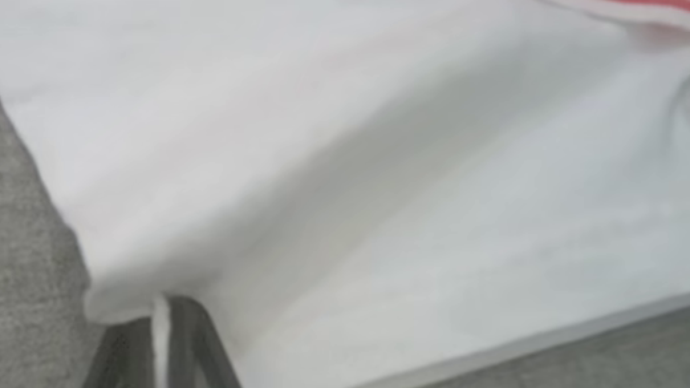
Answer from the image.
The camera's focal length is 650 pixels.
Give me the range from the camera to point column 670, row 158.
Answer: 14.4cm from the camera.
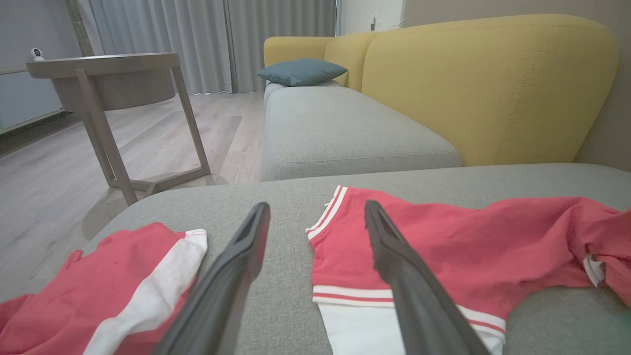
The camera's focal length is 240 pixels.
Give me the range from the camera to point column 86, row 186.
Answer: 114.3cm from the camera.
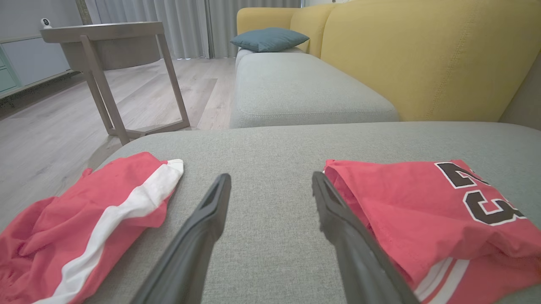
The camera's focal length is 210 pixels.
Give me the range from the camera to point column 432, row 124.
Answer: 48.5cm from the camera.
